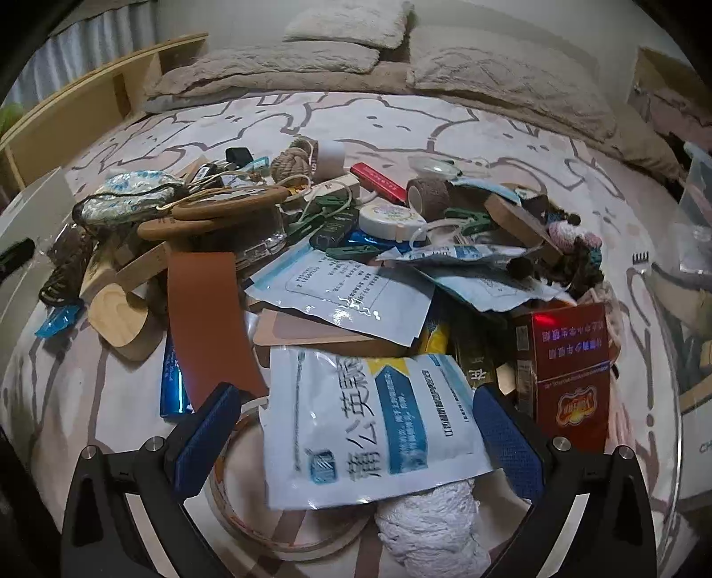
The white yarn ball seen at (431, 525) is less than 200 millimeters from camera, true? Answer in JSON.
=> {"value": true}
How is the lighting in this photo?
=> Rather dim, with dark corners
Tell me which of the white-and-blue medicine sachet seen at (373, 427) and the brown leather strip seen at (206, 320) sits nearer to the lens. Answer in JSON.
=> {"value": "white-and-blue medicine sachet"}
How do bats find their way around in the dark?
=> Many bats make high-pitched calls and listen for the echoes.
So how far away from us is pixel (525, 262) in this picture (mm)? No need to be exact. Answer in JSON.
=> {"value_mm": 151}
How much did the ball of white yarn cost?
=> Can't tell from the photo
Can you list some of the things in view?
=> Packets, boxes, yarn, wooden pieces, pillows and a bed
